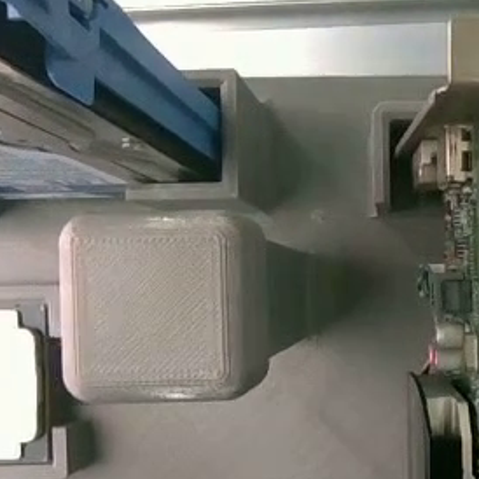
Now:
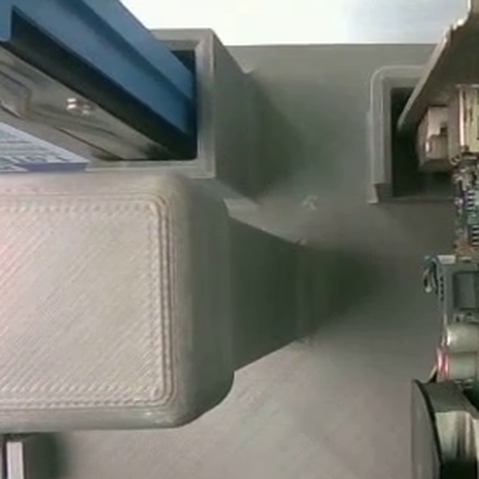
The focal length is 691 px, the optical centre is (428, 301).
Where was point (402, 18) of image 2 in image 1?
[398, 51]
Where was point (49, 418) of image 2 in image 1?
[140, 393]
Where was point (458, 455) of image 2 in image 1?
[445, 433]
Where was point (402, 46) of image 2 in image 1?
[399, 78]
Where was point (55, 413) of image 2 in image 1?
[144, 389]
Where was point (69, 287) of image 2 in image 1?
[154, 297]
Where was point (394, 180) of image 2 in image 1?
[391, 199]
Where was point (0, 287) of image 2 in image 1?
[105, 297]
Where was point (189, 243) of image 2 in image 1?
[241, 265]
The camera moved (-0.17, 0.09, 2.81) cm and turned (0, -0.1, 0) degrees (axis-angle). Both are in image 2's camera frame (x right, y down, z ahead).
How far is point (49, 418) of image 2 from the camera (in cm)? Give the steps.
Match in image 1: (140, 393)
Lens distortion: small
Corrected for the turn = (140, 393) rotated by (0, 0.1, 0) degrees = (141, 393)
Shift in x = 141 - 49 = 92 px
Pixels from centre = 141 - 428 = -287 px
Depth = (focal length * move right - pixels from centre * move ahead) / shift = (691 * (-0.17) - (-287) * 2.81) / 92 = (-117.47 - (-806.47)) / 92 = 689 / 92 = 7.5 cm
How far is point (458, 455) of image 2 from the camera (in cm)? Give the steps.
Match in image 1: (445, 433)
Lens distortion: small
Corrected for the turn = (445, 433) rotated by (0, 0.1, 0) degrees = (446, 433)
Shift in y = 433 - 455 = -22 px
Pixels from centre = 433 - 301 = 132 px
Depth = (focal length * move down - pixels from centre * move ahead) / shift = (691 * 0.09 - 132 * 2.81) / (-22) = (62.19 - 370.92) / (-22) = -308.73 / (-22) = 14.0 cm
